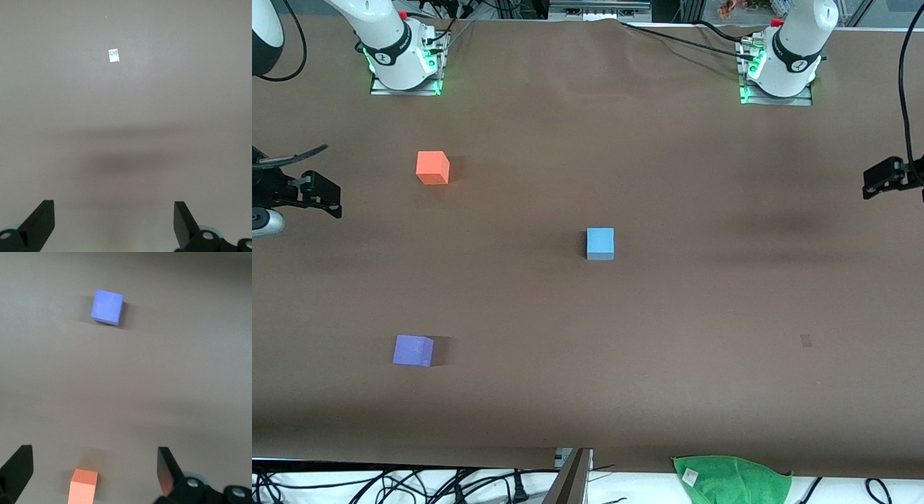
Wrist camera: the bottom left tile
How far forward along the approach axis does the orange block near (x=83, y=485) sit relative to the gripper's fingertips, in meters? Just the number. 0.321
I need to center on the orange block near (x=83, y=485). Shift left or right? left
